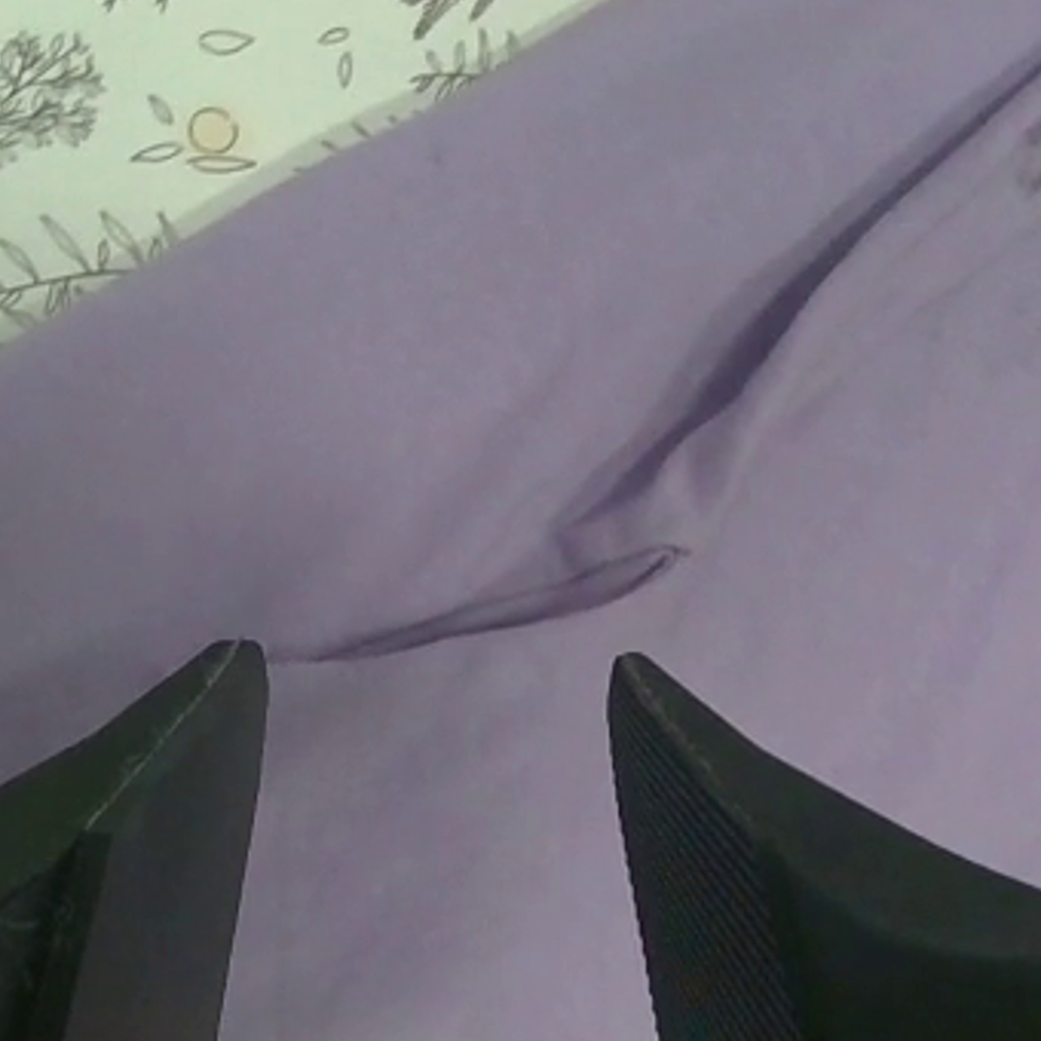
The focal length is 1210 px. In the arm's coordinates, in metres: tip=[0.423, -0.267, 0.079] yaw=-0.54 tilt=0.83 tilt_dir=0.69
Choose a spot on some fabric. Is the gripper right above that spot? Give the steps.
Fabric: pixel (1036, 534)
Going straight down, the gripper lands at: (315, 602)
Error right in the image: about 0.158 m
Error up in the image: about 0.006 m
Image right, in the arm's axes = (cos(yaw), sin(yaw)) = (cos(-0.54), sin(-0.54)) = (0.858, -0.514)
Image up, in the arm's axes = (-sin(yaw), cos(yaw)) = (0.514, 0.858)
Move = error right * image right + error up * image up = 0.158 * (0.858, -0.514) + 0.006 * (0.514, 0.858) = (0.139, -0.076) m
New position = tip + move = (0.423, -0.267) + (0.139, -0.076) = (0.562, -0.343) m
Length of the move = sqrt(0.139^2 + (-0.076)^2) = 0.158 m
Lined up (within 0.02 m)? 0.158 >= 0.02, so no
